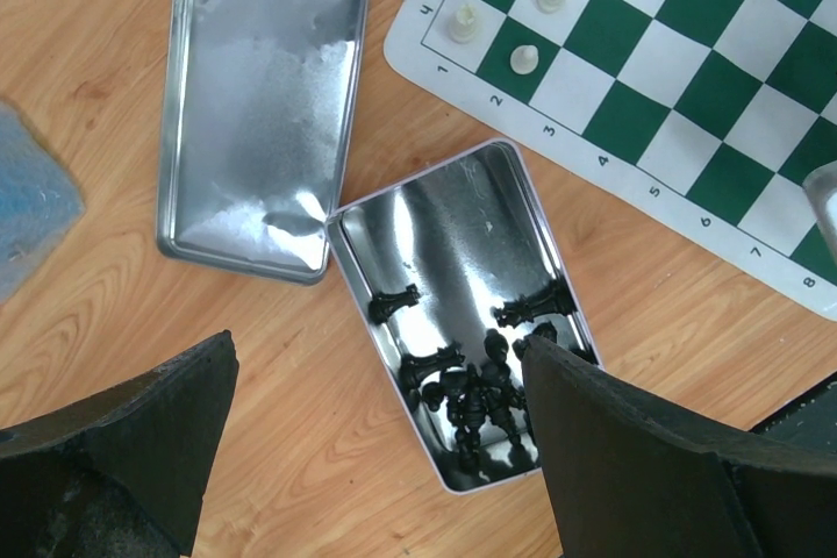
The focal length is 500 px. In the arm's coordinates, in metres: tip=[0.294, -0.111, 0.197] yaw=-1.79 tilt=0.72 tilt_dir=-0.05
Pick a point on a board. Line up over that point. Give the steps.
Board: pixel (684, 99)
Spot straight below the gripper: (420, 260)
Gap right in the picture ≈ 0.152 m
Gap up in the picture ≈ 0.100 m
Picture right, in the arm's axes = (cos(yaw), sin(yaw)) = (cos(-1.79), sin(-1.79)) = (-0.217, -0.976)
Picture up, in the arm's axes = (-sin(yaw), cos(yaw)) = (0.976, -0.217)
Move = gap right · picture right + gap up · picture up = 0.152 · (-0.217, -0.976) + 0.100 · (0.976, -0.217) = (0.065, -0.170) m
Goal = tip + move = (0.294, -0.111) + (0.065, -0.170) = (0.359, -0.281) m
Length of the move = √(0.065² + (-0.170)²) = 0.182 m
Lined up already (within 0.02 m)? 0.182 ≥ 0.02, so no
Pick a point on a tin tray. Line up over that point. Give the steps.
Tin tray: pixel (263, 55)
Spot straight below the gripper: (420, 260)
Gap right in the picture ≈ -0.100 m
Gap up in the picture ≈ 0.127 m
Picture right, in the arm's axes = (cos(yaw), sin(yaw)) = (cos(-1.79), sin(-1.79)) = (-0.217, -0.976)
Picture up, in the arm's axes = (-sin(yaw), cos(yaw)) = (0.976, -0.217)
Move = gap right · picture right + gap up · picture up = -0.100 · (-0.217, -0.976) + 0.127 · (0.976, -0.217) = (0.146, 0.070) m
Goal = tip + move = (0.294, -0.111) + (0.146, 0.070) = (0.440, -0.041) m
Length of the move = √(0.146² + 0.070²) = 0.162 m
Lined up already (within 0.02 m)? 0.162 ≥ 0.02, so no
